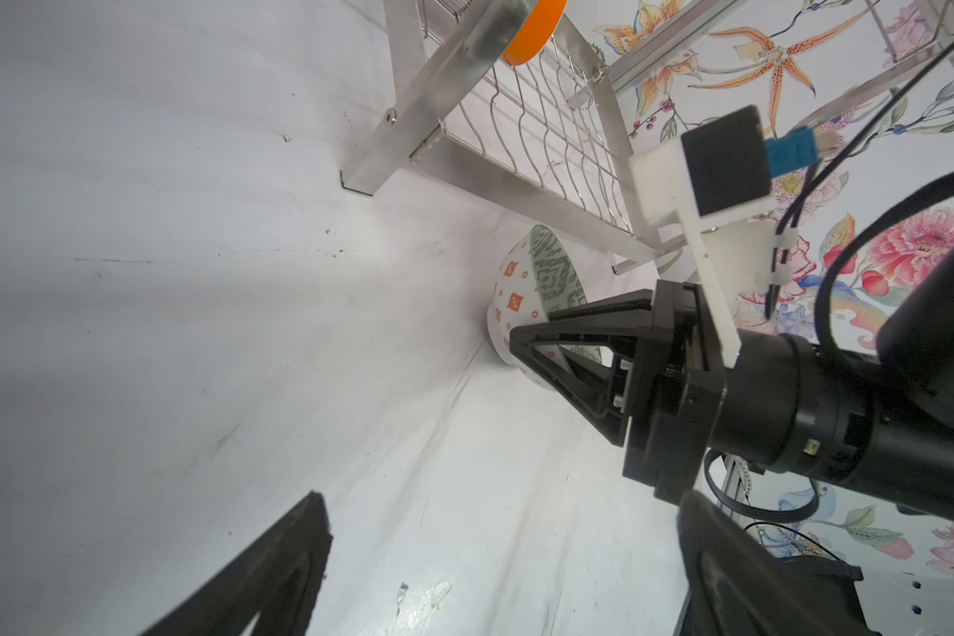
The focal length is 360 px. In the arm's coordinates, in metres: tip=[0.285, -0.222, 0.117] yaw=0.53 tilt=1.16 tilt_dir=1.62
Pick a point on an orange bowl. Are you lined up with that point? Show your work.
Orange bowl: at (536, 32)
Where the gripper would land if lowered straight down: (325, 516)
Gap right in the picture ≈ 0.064 m
Gap up in the picture ≈ 0.333 m
Picture right, in the arm's axes = (cos(yaw), sin(yaw)) = (cos(0.53), sin(0.53)) = (0.863, 0.506)
Picture up, in the arm's axes = (-sin(yaw), cos(yaw)) = (-0.506, 0.863)
Move = gap right × picture right + gap up × picture up = 0.064 × (0.863, 0.506) + 0.333 × (-0.506, 0.863) = (-0.113, 0.320) m
Goal = tip + move = (0.285, -0.222) + (-0.113, 0.320) = (0.172, 0.098) m
Length of the move = √((-0.113)² + 0.320²) = 0.339 m
Lined up (within 0.02 m)? 0.339 ≥ 0.02, so no
